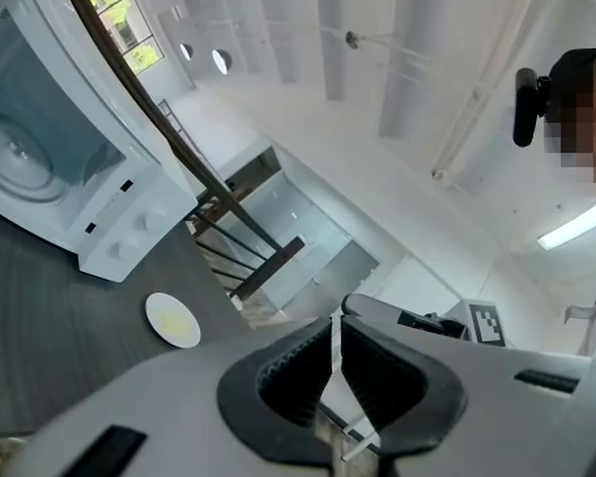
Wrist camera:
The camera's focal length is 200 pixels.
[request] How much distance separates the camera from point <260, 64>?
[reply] 418.1 cm.
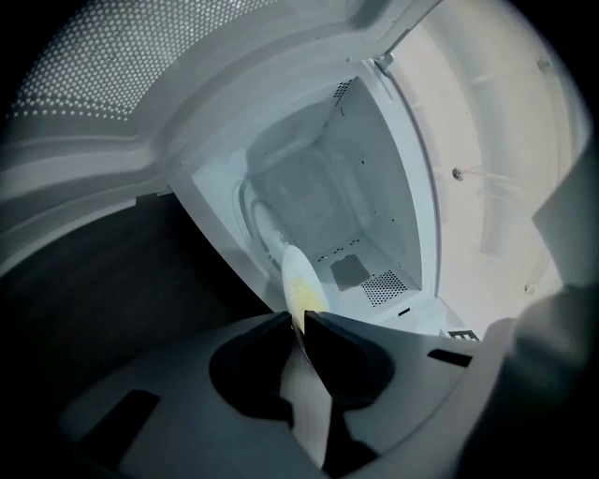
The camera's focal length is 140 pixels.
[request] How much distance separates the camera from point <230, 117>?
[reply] 9.0 cm.
